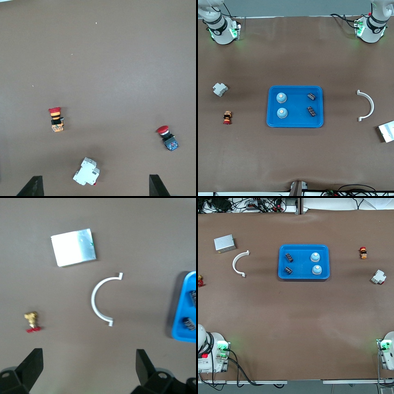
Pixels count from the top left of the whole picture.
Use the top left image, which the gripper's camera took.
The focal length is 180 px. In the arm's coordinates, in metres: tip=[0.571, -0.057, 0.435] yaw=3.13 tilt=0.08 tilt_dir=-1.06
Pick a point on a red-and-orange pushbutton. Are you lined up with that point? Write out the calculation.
Red-and-orange pushbutton: at (56, 120)
Going straight down, the gripper lands at: (108, 124)
Error right in the image: about -0.166 m
Error up in the image: about 0.018 m
Image right, in the arm's axes = (cos(yaw), sin(yaw)) = (cos(3.13), sin(3.13)) = (-1.000, 0.012)
Image up, in the arm's axes = (-sin(yaw), cos(yaw)) = (-0.012, -1.000)
Move = error right * image right + error up * image up = -0.166 * (-1.000, 0.012) + 0.018 * (-0.012, -1.000) = (0.166, -0.020) m
New position = tip + move = (0.571, -0.057) + (0.166, -0.020) = (0.737, -0.077) m
Length of the move = sqrt(0.166^2 + (-0.020)^2) = 0.167 m
Lined up (within 0.02 m)? 0.167 >= 0.02, so no
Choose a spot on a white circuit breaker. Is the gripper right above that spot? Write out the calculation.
White circuit breaker: at (87, 171)
Going straight down, the gripper lands at: (108, 124)
Error right in the image: about -0.069 m
Error up in the image: about -0.150 m
Image right, in the arm's axes = (cos(yaw), sin(yaw)) = (cos(3.13), sin(3.13)) = (-1.000, 0.012)
Image up, in the arm's axes = (-sin(yaw), cos(yaw)) = (-0.012, -1.000)
Move = error right * image right + error up * image up = -0.069 * (-1.000, 0.012) + (-0.150) * (-0.012, -1.000) = (0.071, 0.149) m
New position = tip + move = (0.571, -0.057) + (0.071, 0.149) = (0.642, 0.092) m
Length of the move = sqrt(0.071^2 + 0.149^2) = 0.165 m
Lined up (within 0.02 m)? 0.165 >= 0.02, so no
